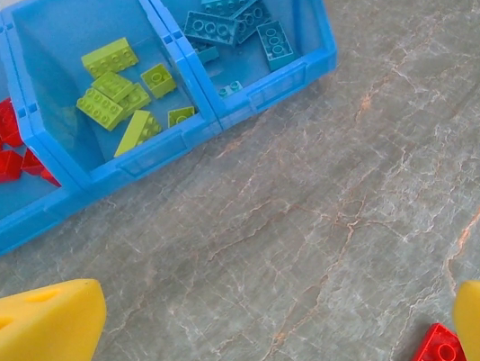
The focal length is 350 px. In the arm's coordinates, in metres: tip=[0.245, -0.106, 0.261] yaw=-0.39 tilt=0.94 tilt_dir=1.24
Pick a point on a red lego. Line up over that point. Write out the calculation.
Red lego: at (438, 360)
Where the gripper would land: (305, 336)
Error right in the picture ~ 0.105 m
Error up in the picture ~ -0.019 m
Picture right, in the arm's axes = (cos(yaw), sin(yaw)) = (cos(-0.39), sin(-0.39)) = (0.925, -0.380)
Picture up, in the arm's axes = (-sin(yaw), cos(yaw)) = (0.380, 0.925)
Move = error right * picture right + error up * picture up = 0.105 * (0.925, -0.380) + (-0.019) * (0.380, 0.925) = (0.090, -0.057) m
New position = tip + move = (0.245, -0.106) + (0.090, -0.057) = (0.335, -0.163) m
Length of the move = sqrt(0.090**2 + (-0.057)**2) = 0.107 m
Lined up before moving (within 0.02 m)? 0.107 >= 0.02, so no
